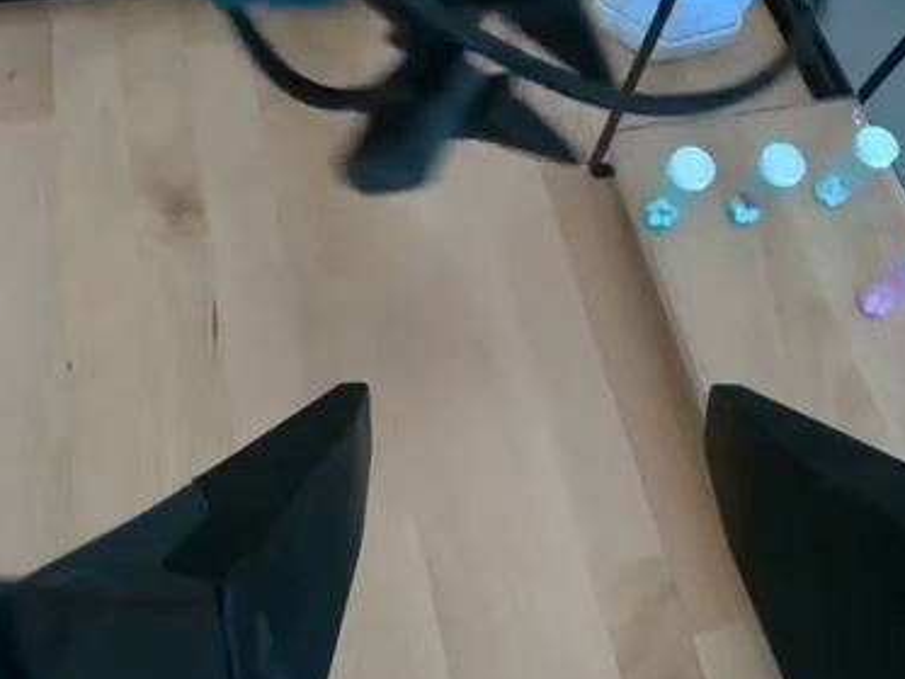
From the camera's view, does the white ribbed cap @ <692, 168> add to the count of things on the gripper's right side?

Yes

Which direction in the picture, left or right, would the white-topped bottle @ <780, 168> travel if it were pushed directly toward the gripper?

Left

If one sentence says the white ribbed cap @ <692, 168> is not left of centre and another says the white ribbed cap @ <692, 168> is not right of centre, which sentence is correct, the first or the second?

The first

